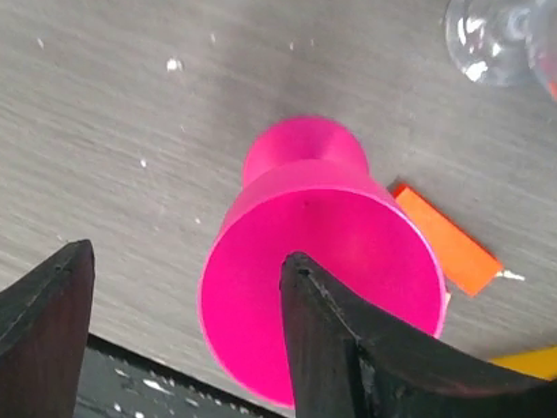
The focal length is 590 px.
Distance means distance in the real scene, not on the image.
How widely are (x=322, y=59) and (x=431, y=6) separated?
0.063m

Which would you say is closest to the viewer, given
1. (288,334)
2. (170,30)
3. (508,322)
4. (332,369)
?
(332,369)

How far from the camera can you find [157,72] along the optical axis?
0.340 meters

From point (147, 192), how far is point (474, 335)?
8.80 inches

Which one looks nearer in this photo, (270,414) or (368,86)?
(368,86)

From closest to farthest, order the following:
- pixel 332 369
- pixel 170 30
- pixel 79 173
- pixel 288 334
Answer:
1. pixel 332 369
2. pixel 288 334
3. pixel 170 30
4. pixel 79 173

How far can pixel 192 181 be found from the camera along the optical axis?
360 millimetres

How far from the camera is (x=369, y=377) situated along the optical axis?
7.6 centimetres

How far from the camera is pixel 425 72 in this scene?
341mm

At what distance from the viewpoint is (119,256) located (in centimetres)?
37.5

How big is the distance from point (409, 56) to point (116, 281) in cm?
22.7

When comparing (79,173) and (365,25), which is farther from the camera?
(79,173)

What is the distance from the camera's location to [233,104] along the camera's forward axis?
1.134 ft

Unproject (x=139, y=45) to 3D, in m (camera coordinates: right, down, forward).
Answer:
(-0.082, -0.096, 0.335)

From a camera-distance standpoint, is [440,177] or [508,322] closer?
[440,177]

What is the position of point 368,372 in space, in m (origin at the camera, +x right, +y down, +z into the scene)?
(0.011, 0.021, 0.077)

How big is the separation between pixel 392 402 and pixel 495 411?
0.020 m

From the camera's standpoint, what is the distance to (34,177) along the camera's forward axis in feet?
1.179

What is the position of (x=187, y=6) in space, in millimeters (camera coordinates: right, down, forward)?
(-52, -116, 328)

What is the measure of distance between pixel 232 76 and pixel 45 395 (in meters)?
0.266

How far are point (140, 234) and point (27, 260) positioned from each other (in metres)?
0.082

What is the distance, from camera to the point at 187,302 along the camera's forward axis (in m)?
0.386

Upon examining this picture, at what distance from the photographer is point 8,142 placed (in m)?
0.352
